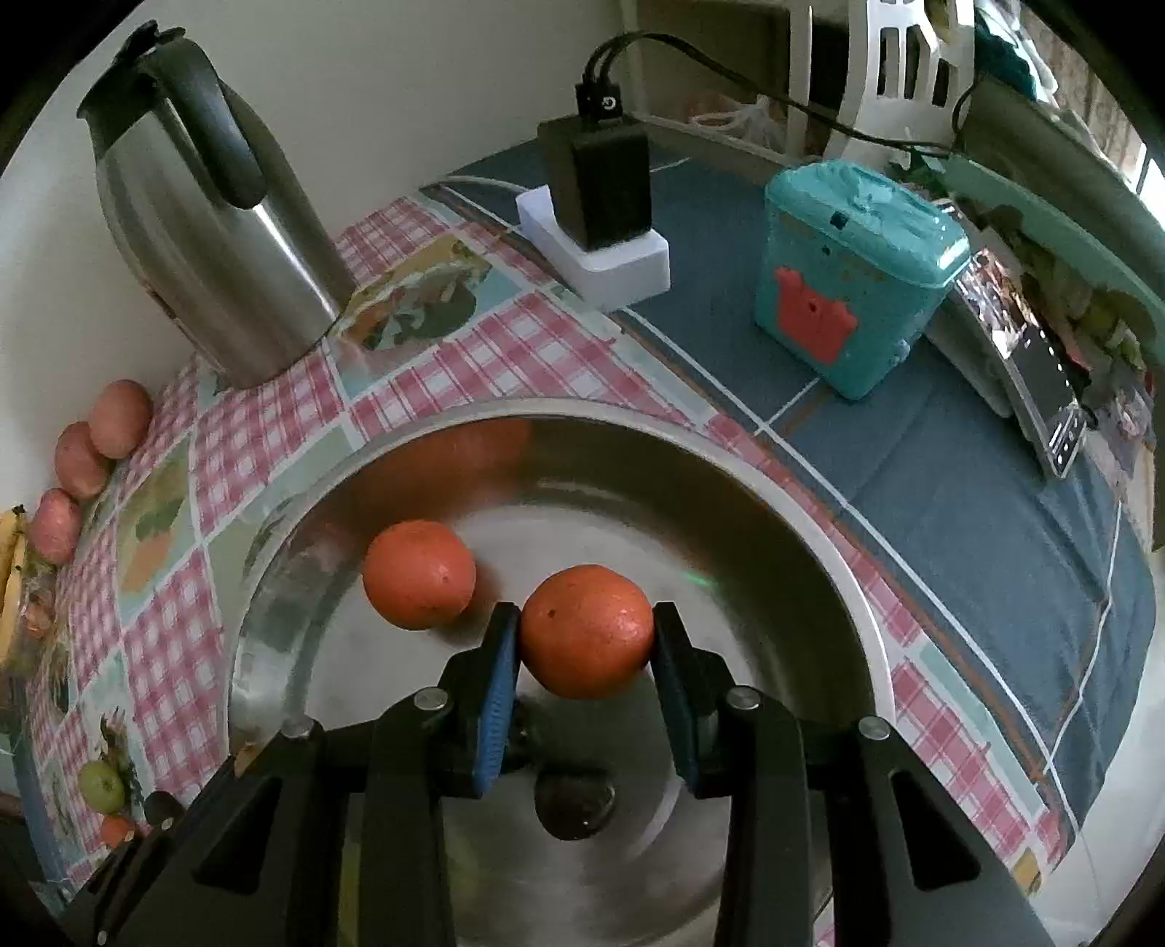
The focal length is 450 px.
If a printed copy of the photo were rotated by 180 degrees once, where would the bowl located at (831, 557) be, left or right?
=> left
Reading the photo row by row from the top, which of the orange located at (585, 631) or the dark plum would you reach first?
=> the orange
Imagine walking toward the camera from a point far beyond both objects along its line of sight. Which would you reach second, the white block located at (625, 272) or the dark plum?
=> the dark plum
